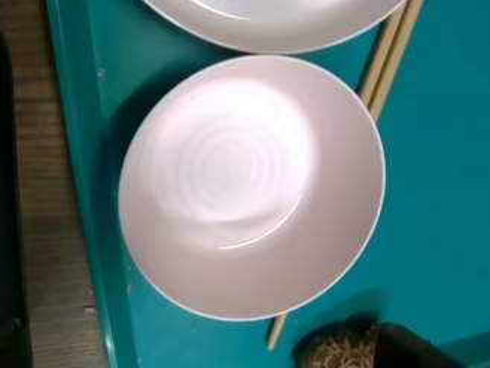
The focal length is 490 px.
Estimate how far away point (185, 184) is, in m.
0.238
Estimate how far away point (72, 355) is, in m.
0.263
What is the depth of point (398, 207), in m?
0.284
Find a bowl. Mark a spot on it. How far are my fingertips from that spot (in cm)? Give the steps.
Where the fingertips would meet: pixel (199, 344), depth ≈ 9.5 cm
Bowl: pixel (253, 172), depth ≈ 24.6 cm
Ahead = object depth - fingertip depth = 24.6 - 9.5 = 15.1 cm
Right of the fingertips ≈ 2.6 cm
Down from the fingertips ≈ -3.4 cm
Straight-line distance = √(ahead² + right² + down²) = √(15.1² + 2.6² + (-3.4)²) = 15.7 cm
